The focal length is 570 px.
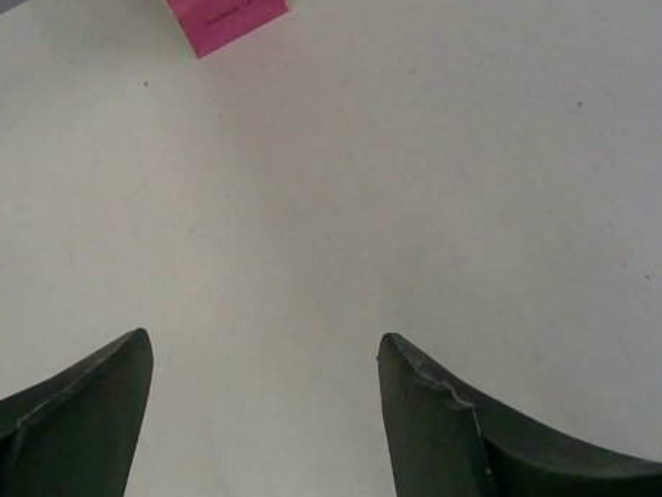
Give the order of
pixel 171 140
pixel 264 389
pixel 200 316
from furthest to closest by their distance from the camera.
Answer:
pixel 171 140, pixel 200 316, pixel 264 389

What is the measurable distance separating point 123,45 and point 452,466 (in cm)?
64.9

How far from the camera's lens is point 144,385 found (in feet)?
0.456

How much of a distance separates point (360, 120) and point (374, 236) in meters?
0.119

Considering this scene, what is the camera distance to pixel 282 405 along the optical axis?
391mm

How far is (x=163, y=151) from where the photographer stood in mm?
534

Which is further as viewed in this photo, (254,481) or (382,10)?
(382,10)

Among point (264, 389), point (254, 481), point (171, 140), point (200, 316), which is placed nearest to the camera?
point (254, 481)

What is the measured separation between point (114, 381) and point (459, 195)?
37.0cm

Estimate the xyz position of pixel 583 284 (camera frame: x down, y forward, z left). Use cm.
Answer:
(2.5, 39.4, -17.1)

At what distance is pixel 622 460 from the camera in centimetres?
7.3

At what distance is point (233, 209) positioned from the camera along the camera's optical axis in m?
0.484

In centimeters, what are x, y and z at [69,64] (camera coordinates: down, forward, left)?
(-21.0, 63.0, 29.7)

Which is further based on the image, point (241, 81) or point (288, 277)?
point (241, 81)

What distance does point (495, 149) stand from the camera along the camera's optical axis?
0.462m

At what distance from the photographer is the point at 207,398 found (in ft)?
1.326

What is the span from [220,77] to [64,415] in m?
0.523

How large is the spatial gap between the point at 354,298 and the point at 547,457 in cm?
35.1

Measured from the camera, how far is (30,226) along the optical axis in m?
0.522

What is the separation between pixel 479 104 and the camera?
1.597 ft

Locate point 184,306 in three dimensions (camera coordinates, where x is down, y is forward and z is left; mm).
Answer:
(47, 446, 118)

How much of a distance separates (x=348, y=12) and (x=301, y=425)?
1.330 feet

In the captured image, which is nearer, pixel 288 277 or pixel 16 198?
pixel 288 277
